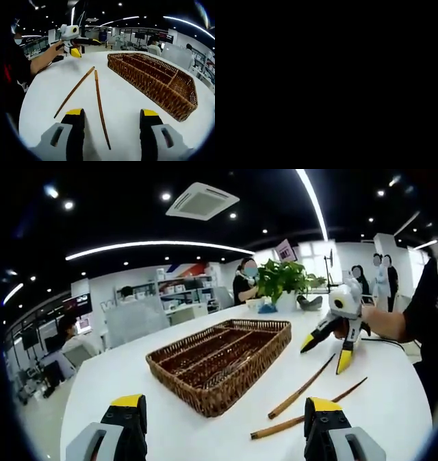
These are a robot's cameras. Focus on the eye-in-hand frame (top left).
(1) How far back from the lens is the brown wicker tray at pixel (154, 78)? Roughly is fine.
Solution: Approximately 5 inches.
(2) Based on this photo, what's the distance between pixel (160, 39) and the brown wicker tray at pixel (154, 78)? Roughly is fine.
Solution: Approximately 117 inches.
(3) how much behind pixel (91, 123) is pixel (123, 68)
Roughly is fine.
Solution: Approximately 4 inches.
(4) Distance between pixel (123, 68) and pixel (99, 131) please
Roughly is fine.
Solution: Approximately 7 inches.
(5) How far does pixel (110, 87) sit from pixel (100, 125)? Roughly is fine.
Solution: Approximately 4 inches.
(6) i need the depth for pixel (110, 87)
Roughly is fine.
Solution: Approximately 7 inches.
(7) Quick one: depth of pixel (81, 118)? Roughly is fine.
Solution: Approximately 3 inches.
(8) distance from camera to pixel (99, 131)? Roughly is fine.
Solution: Approximately 4 inches.
